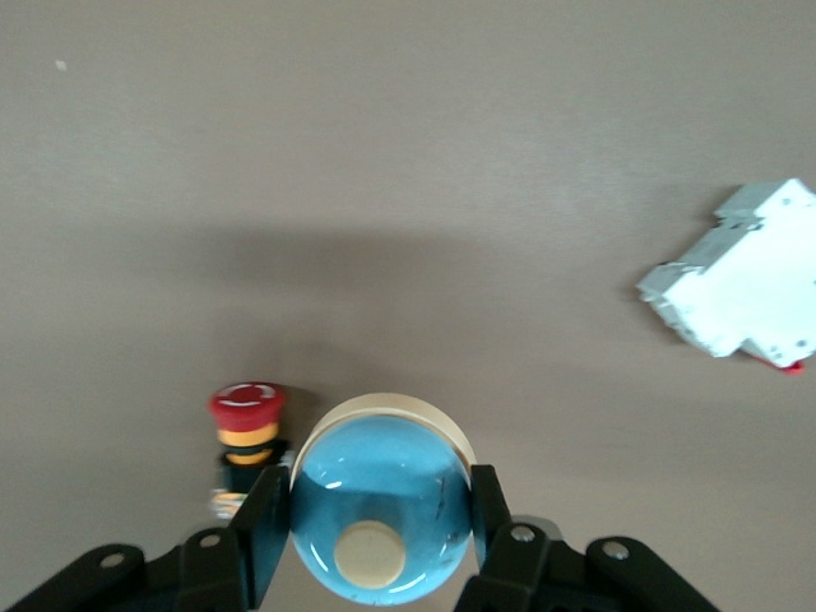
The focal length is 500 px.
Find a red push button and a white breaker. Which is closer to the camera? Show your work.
Red push button: at (249, 429), depth: about 25.8 cm
White breaker: at (743, 283), depth: about 22.2 cm
Comparison: 22.2 < 25.8
Closer to the camera: white breaker
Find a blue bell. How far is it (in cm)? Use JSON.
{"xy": [379, 508], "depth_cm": 13.9}
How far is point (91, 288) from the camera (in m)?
0.283
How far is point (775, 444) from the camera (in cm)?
27.0
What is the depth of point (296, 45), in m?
0.251
